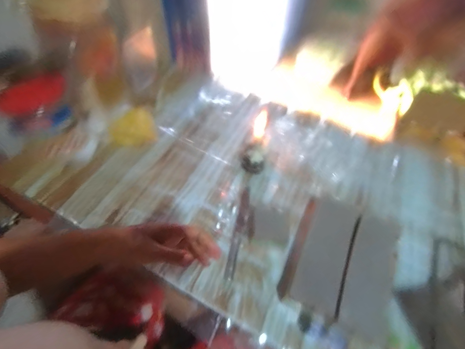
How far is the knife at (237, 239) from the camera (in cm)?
51.7
